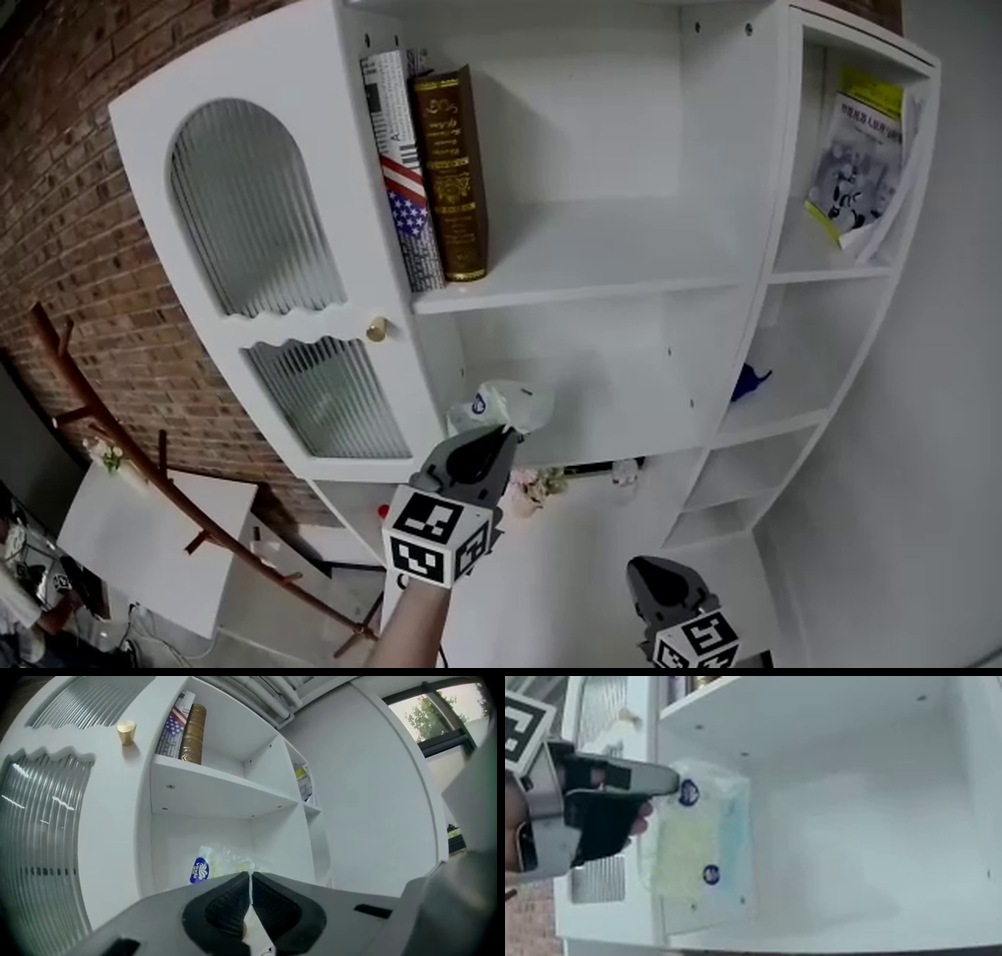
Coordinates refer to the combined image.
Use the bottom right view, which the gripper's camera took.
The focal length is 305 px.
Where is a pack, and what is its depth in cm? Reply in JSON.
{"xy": [702, 837], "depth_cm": 32.3}
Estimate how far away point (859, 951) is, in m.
0.246
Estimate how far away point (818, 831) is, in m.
0.524
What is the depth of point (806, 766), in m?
0.545
